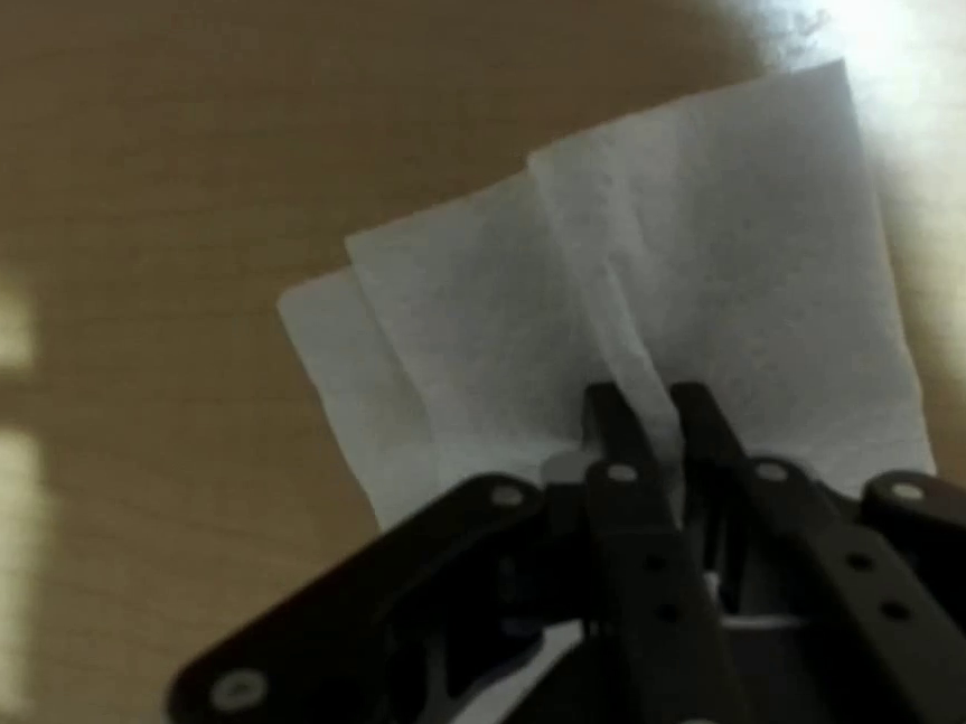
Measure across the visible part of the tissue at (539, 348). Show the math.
True size ≈ 12.0 cm
Endpoints: (321, 399), (889, 267)
Size in pixels = √((889 - 321)² + (399 - 267)²) = 583 px
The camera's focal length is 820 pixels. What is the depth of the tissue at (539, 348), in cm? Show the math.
Distance from the camera = focal length × true size / size in pixels = 820 × 12.0 / 583 = 16.9 cm
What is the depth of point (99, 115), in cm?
17.2
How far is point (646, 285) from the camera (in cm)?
16.3
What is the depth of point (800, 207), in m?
0.163
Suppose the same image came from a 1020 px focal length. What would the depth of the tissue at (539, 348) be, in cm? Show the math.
Distance from the camera = focal length × true size / size in pixels = 1020 × 12.0 / 583 = 21.0 cm
